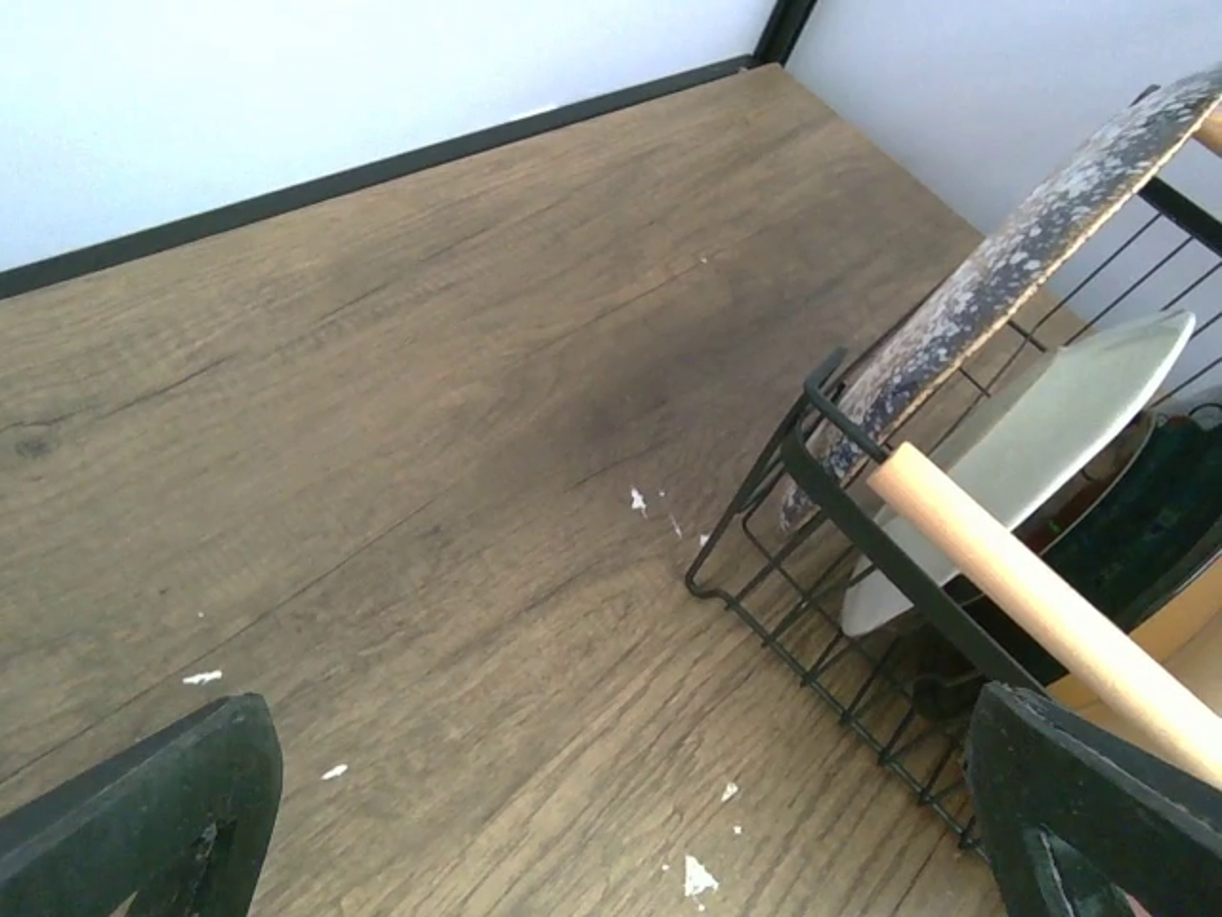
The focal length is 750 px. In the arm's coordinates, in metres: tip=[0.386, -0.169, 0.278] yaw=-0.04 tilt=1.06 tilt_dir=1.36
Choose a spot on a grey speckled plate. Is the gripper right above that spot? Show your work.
Grey speckled plate: pixel (1135, 144)
Going straight down, the gripper lands at: (446, 904)
Offset right in the image ≈ 0.170 m
Offset up in the image ≈ 0.191 m
Image right, in the arm's axes = (cos(yaw), sin(yaw)) = (cos(-0.04), sin(-0.04)) = (0.999, -0.040)
Image up, in the arm's axes = (-sin(yaw), cos(yaw)) = (0.040, 0.999)
Move = offset right · image right + offset up · image up = 0.170 · (0.999, -0.040) + 0.191 · (0.040, 0.999) = (0.177, 0.184) m
Goal = tip + move = (0.386, -0.169) + (0.177, 0.184) = (0.563, 0.015) m
Distance to move = √(0.177² + 0.184²) = 0.255 m
Lined up (within 0.02 m)? 0.255 ≥ 0.02, so no
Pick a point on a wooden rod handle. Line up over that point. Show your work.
Wooden rod handle: pixel (1093, 648)
Going straight down, the gripper lands at: (446, 904)
Offset right in the image ≈ 0.166 m
Offset up in the image ≈ 0.054 m
Image right, in the arm's axes = (cos(yaw), sin(yaw)) = (cos(-0.04), sin(-0.04)) = (0.999, -0.040)
Image up, in the arm's axes = (-sin(yaw), cos(yaw)) = (0.040, 0.999)
Move = offset right · image right + offset up · image up = 0.166 · (0.999, -0.040) + 0.054 · (0.040, 0.999) = (0.168, 0.047) m
Goal = tip + move = (0.386, -0.169) + (0.168, 0.047) = (0.554, -0.122) m
Distance to move = √(0.168² + 0.047²) = 0.174 m
Already lined up (within 0.02 m)? 0.174 ≥ 0.02, so no
